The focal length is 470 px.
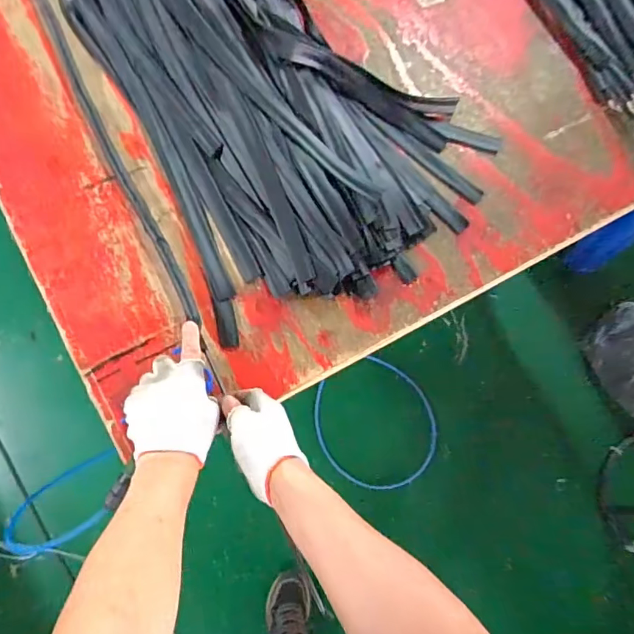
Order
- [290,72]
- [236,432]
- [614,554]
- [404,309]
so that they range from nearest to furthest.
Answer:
[236,432]
[404,309]
[290,72]
[614,554]

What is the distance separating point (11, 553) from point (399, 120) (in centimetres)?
136.7

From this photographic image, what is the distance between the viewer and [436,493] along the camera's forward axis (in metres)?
1.464

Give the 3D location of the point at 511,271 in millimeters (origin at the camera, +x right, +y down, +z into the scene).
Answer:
(258, -54, 651)

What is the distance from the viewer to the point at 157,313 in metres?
0.616

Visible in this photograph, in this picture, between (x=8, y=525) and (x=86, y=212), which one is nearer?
(x=86, y=212)

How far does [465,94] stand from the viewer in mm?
744

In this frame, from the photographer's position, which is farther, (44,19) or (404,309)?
(44,19)

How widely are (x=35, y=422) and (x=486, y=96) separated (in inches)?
51.61

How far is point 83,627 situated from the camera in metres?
0.292

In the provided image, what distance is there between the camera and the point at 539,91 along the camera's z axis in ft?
2.471

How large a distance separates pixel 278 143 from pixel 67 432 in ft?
3.427

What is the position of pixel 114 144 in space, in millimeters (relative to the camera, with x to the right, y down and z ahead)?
(-286, -234, 693)

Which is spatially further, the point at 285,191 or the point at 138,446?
the point at 285,191

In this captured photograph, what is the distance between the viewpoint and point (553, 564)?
128.2 cm

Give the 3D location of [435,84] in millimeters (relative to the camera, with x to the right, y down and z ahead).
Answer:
(173, -333, 752)

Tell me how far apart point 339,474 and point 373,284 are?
31.63 inches

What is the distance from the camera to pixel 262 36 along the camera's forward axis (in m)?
0.707

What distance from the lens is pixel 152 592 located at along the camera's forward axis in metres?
0.347

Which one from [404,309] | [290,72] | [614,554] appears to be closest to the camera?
[404,309]

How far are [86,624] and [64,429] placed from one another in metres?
1.122

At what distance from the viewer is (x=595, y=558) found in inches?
47.71

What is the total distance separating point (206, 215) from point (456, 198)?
350mm
